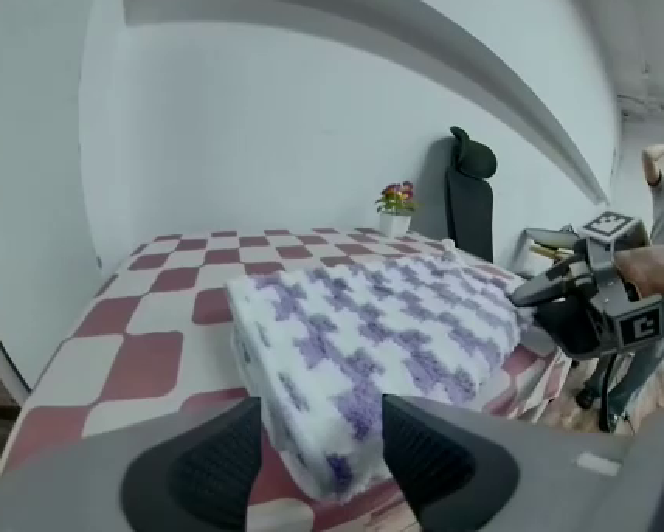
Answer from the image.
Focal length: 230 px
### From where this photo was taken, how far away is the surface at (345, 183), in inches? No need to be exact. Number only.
28

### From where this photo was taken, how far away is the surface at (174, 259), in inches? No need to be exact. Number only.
15

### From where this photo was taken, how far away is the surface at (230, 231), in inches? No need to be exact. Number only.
23

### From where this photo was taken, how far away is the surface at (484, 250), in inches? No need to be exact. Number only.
35

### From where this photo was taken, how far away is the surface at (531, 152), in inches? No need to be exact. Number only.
44

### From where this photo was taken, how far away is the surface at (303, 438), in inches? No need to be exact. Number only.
4

